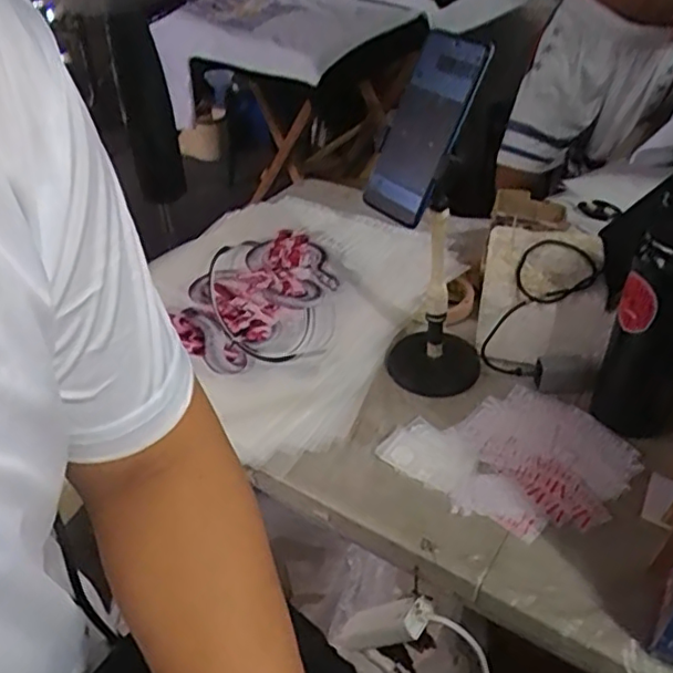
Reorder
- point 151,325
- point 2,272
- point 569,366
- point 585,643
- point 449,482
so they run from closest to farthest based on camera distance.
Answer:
point 2,272, point 151,325, point 585,643, point 449,482, point 569,366

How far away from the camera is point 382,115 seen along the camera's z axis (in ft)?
8.629

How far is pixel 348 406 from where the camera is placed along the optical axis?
29.76 inches

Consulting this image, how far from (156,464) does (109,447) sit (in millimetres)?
31

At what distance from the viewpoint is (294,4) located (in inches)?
82.72

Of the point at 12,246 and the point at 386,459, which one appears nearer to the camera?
the point at 12,246

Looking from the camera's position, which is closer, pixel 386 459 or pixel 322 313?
pixel 386 459

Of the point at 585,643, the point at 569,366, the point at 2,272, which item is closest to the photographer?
the point at 2,272

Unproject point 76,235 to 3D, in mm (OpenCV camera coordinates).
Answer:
(-100, -39, 253)

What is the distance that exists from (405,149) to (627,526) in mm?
417

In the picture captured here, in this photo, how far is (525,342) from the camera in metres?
0.793

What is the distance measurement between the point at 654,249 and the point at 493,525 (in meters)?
0.297

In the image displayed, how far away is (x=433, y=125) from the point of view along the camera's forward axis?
0.590 metres

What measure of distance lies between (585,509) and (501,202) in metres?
0.532

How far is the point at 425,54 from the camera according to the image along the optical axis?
0.612 metres

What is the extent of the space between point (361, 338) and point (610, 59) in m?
1.214

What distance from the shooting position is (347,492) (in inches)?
25.88

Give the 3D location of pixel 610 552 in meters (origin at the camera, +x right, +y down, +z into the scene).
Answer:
(0.253, 0.200, 0.605)

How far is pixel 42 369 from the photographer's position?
0.235 m

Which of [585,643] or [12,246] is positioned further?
[585,643]

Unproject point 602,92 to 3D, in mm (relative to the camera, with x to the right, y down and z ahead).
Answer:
(693, -635, 1708)

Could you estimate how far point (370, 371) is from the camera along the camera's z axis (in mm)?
821

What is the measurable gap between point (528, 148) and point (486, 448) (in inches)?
43.89
